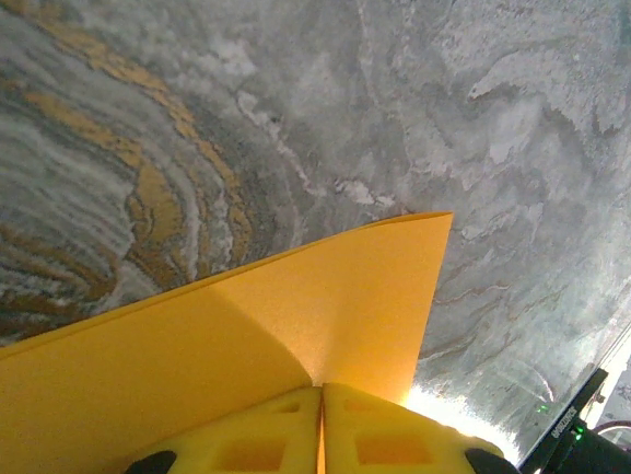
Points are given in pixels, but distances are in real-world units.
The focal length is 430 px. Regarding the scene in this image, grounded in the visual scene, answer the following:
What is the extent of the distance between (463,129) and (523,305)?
10.7 cm

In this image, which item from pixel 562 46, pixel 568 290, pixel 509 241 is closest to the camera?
pixel 562 46

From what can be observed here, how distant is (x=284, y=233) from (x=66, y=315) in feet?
0.105

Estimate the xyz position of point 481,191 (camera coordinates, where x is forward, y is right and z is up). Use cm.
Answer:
(10.9, 4.2, 1.2)

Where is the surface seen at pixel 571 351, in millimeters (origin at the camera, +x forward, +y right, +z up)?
(290, 175, -78)

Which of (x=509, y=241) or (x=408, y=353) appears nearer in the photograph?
(x=408, y=353)

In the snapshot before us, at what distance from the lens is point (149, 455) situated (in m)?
0.061

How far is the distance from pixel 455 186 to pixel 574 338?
24.3 centimetres

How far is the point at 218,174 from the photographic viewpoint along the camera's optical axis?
56 millimetres

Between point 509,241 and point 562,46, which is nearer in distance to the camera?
point 562,46

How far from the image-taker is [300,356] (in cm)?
8.1

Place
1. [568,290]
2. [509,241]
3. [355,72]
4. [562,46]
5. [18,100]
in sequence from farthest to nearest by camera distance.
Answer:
1. [568,290]
2. [509,241]
3. [562,46]
4. [355,72]
5. [18,100]

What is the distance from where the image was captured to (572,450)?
0.374m

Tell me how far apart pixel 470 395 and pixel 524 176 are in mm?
93

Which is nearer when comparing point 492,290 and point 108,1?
point 108,1

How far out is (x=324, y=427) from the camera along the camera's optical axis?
0.076 metres

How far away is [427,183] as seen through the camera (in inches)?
3.55

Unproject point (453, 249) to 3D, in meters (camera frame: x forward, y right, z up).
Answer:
(0.110, 0.035, -0.003)

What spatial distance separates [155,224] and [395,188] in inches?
1.86

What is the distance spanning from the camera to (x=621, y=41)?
13.4cm

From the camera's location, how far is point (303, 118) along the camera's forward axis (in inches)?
2.44

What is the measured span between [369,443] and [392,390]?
4.6 centimetres

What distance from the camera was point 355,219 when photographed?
0.079 meters
